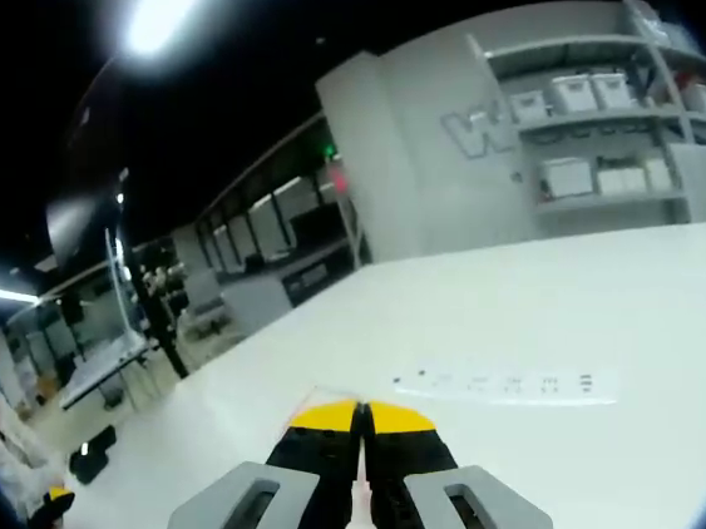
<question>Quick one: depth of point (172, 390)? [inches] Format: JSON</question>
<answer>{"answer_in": 17.7}</answer>
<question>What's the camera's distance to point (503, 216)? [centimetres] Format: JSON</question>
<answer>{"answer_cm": 218.9}</answer>
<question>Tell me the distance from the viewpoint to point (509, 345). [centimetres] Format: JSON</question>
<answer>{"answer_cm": 29.8}</answer>
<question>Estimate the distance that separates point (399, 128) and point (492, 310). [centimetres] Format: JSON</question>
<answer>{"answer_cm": 235.6}</answer>
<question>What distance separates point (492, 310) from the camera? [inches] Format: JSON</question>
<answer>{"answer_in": 16.0}</answer>
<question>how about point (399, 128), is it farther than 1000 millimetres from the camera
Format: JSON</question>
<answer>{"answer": true}</answer>
